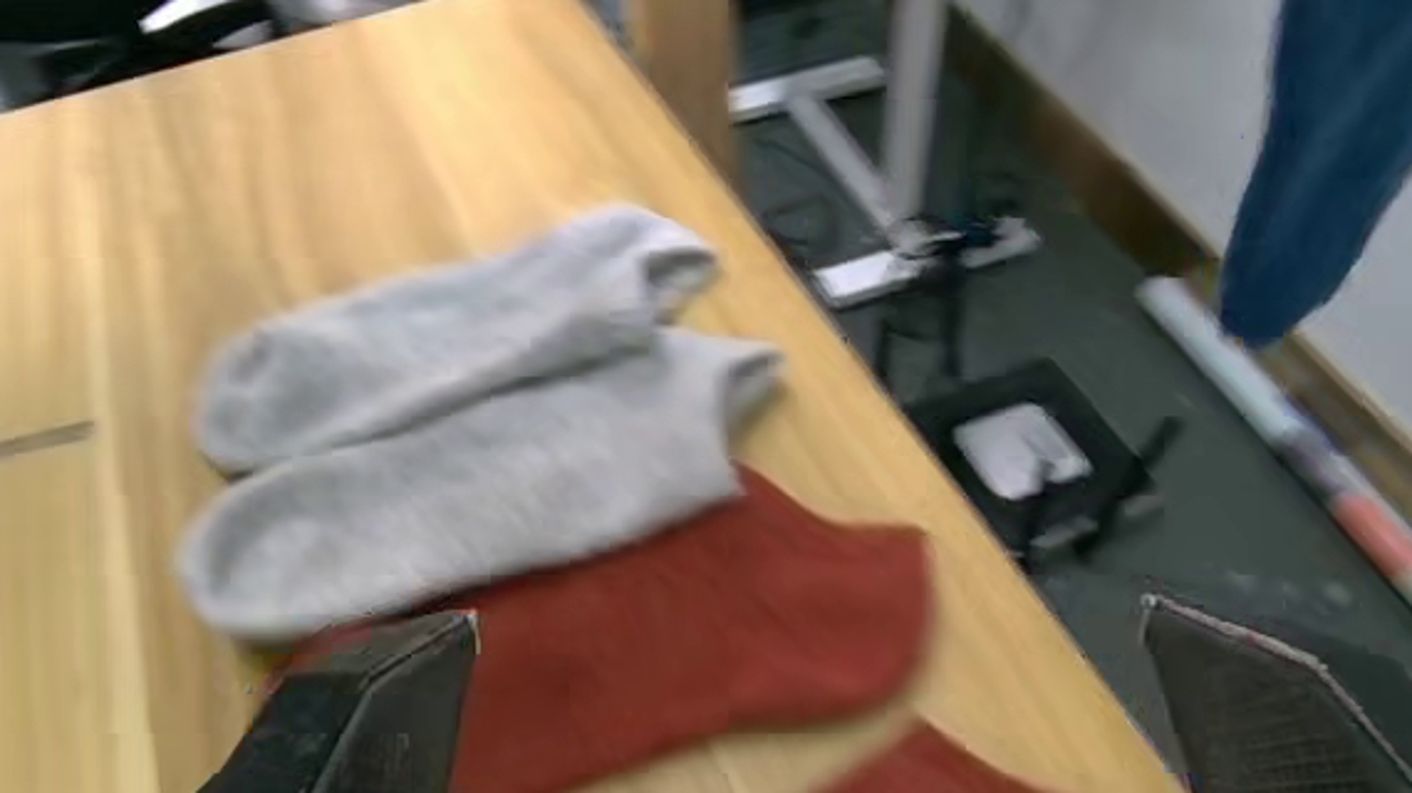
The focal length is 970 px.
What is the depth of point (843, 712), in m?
0.270
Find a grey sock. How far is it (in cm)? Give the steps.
Pixel: (390, 355)
Edge pixels: (197, 420), (707, 250)
Size in the image = √((707 - 197)² + (420 - 250)²) = 538 px
Real size ≈ 18.5 cm
Distance from the camera = focal length · real size / size in the image = 970 · 18.5 / 538 = 33.4 cm
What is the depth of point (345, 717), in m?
0.073
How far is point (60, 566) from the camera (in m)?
0.299
